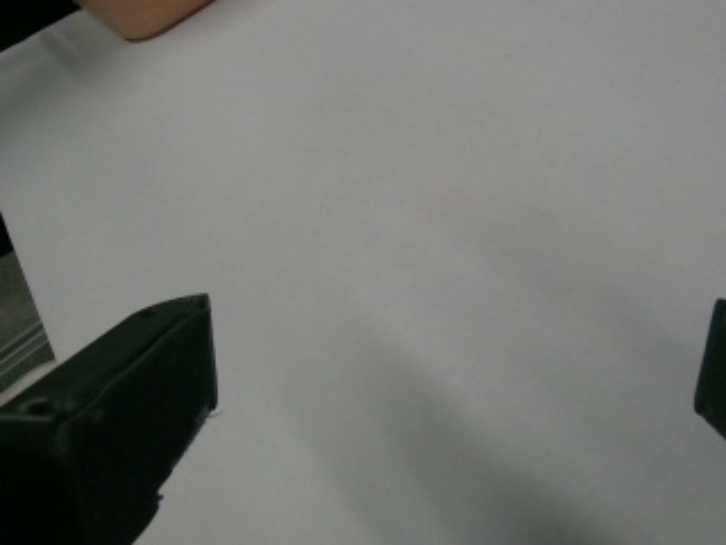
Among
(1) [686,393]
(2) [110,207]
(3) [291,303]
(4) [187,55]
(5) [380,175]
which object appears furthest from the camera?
(4) [187,55]

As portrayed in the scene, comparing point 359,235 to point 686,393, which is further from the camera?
point 359,235

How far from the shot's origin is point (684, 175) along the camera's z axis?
0.178m

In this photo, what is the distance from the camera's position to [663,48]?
0.220 m

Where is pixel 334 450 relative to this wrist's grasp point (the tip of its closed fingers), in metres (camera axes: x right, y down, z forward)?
(-0.028, 0.050, 0.052)

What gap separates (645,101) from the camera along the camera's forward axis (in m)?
0.205

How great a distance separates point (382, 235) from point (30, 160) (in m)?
0.270

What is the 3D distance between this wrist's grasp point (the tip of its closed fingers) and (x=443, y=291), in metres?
0.074

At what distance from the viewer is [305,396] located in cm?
17.8

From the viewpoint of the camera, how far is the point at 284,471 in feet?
0.540

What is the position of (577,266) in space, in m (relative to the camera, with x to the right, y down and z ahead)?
(0.078, -0.002, 0.172)

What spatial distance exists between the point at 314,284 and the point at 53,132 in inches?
10.44

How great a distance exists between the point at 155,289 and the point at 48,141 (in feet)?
0.629

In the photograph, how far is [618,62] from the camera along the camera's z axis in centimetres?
22.4

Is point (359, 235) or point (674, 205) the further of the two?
point (359, 235)

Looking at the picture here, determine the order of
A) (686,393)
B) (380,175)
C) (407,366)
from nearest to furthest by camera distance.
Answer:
(686,393), (407,366), (380,175)

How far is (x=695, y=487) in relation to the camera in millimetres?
123

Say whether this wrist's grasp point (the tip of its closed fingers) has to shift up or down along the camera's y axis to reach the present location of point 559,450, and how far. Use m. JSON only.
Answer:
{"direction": "down", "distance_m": 0.044}

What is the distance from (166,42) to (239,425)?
32.9cm

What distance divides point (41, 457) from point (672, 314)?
0.542ft

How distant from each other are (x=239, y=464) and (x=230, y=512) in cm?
1.5

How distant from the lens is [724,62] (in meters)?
0.203

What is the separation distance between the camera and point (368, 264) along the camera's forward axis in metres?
0.203

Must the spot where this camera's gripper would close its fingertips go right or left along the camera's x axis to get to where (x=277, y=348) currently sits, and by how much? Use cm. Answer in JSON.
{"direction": "left", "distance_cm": 5.1}

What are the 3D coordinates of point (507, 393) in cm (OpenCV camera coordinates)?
(4.6, 3.9, 15.4)

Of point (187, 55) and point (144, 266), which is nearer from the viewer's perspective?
point (144, 266)

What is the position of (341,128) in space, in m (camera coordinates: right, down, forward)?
(-0.011, -0.076, 0.261)
